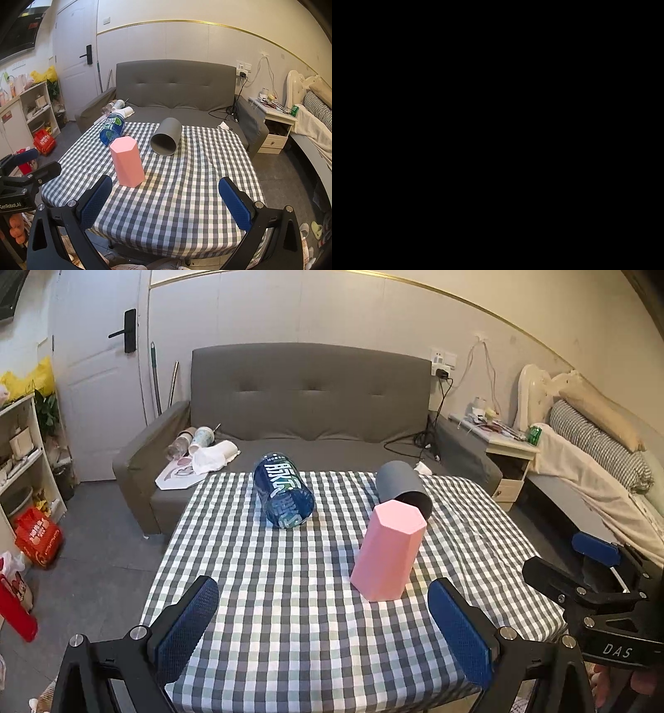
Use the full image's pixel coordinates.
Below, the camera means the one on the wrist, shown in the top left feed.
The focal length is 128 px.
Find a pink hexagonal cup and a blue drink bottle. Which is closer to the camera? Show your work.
Pink hexagonal cup: at (127, 163), depth: about 22.5 cm
Blue drink bottle: at (112, 130), depth: about 33.8 cm
Compare the depths: 22.5 < 33.8
Closer: pink hexagonal cup
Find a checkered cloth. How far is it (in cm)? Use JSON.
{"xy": [197, 177], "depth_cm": 28.5}
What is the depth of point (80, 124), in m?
0.838
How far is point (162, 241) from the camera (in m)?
0.165
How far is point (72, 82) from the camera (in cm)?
130.6
